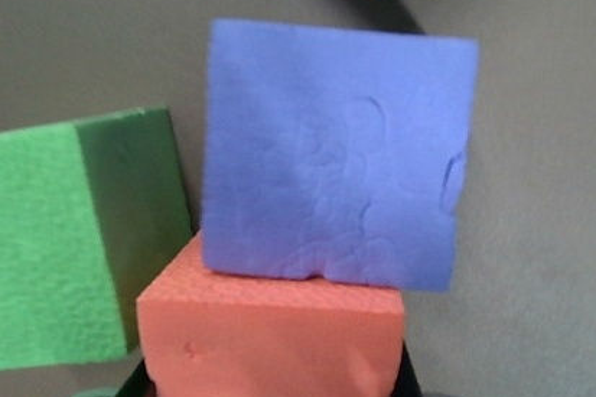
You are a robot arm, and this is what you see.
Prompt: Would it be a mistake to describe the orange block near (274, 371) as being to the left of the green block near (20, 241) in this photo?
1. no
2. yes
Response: 2. yes

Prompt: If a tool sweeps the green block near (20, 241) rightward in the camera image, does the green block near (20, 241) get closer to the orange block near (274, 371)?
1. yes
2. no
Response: 1. yes

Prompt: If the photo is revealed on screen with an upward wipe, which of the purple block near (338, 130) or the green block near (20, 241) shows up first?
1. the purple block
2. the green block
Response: 2. the green block

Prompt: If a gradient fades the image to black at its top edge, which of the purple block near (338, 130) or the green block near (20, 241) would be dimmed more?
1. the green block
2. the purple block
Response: 2. the purple block

